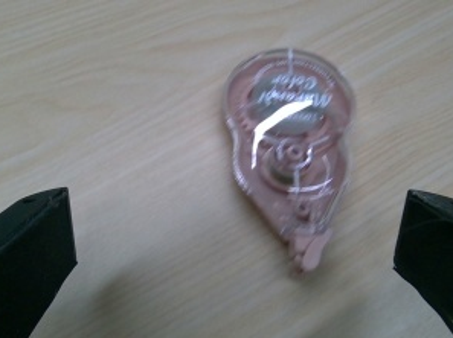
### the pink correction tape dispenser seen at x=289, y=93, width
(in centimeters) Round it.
4

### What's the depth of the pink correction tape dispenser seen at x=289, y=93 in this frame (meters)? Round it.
0.13

